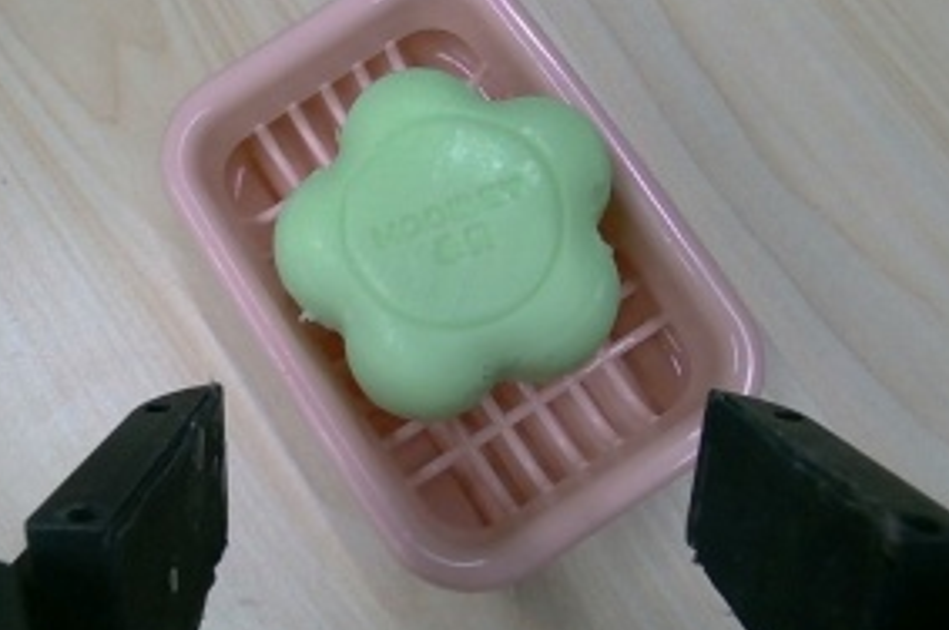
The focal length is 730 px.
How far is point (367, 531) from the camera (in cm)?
17.4
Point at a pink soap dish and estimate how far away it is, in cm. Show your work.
Pixel: (491, 487)
Endpoints: (299, 28), (621, 511)
Apparent size = √((621 - 299)² + (511 - 28)²) = 580 px
Real size ≈ 12.0 cm
Distance = focal length · real size / apparent size = 730 · 12.0 / 580 = 15.1 cm
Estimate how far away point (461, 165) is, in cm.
12.9
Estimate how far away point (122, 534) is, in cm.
6.6
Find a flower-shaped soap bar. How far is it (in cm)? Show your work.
Pixel: (440, 249)
Endpoints: (432, 73), (458, 410)
Apparent size = √((458 - 432)² + (410 - 73)²) = 338 px
Real size ≈ 6.3 cm
Distance = focal length · real size / apparent size = 730 · 6.3 / 338 = 13.6 cm
